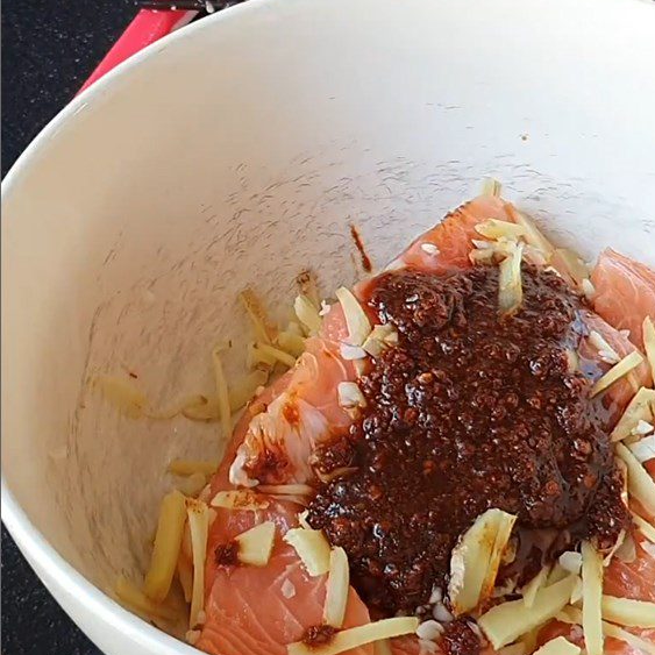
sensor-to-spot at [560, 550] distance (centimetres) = 43
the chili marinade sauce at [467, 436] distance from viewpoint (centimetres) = 43
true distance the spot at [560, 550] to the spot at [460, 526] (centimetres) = 3
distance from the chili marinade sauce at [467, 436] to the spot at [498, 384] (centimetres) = 2
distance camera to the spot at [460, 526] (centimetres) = 42
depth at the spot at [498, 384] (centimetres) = 44
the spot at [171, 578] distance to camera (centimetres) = 42
